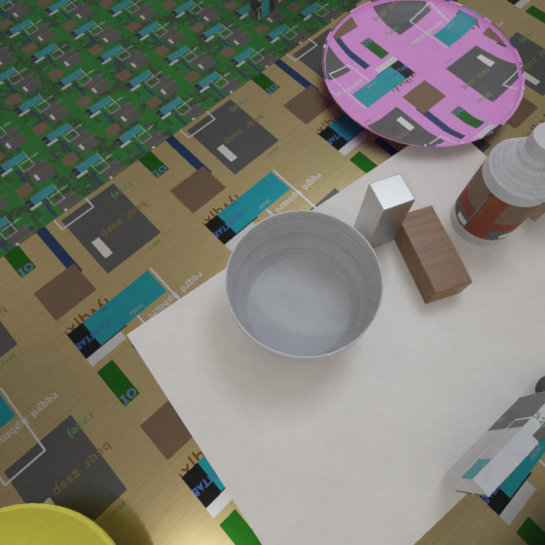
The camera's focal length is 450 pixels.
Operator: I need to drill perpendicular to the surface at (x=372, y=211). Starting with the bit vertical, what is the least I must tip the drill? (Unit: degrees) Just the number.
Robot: 90
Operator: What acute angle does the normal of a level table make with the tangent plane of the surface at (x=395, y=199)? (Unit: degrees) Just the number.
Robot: 89
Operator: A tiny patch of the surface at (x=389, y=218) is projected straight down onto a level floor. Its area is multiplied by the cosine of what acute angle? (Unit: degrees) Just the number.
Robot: 90
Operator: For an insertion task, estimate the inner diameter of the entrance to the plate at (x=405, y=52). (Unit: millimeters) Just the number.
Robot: 238
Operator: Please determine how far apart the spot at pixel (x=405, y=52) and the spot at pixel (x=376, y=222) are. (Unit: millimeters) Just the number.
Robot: 290
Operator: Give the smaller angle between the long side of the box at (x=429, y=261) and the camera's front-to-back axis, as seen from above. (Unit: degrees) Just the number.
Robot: 19
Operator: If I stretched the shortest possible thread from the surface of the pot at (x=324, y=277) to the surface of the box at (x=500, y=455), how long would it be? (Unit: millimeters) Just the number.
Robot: 129
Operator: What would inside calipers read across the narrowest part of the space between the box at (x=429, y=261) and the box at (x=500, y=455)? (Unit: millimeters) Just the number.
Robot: 109
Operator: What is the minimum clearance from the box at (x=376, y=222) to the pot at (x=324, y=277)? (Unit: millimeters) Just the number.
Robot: 26
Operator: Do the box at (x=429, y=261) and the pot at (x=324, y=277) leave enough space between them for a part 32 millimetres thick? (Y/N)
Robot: Y
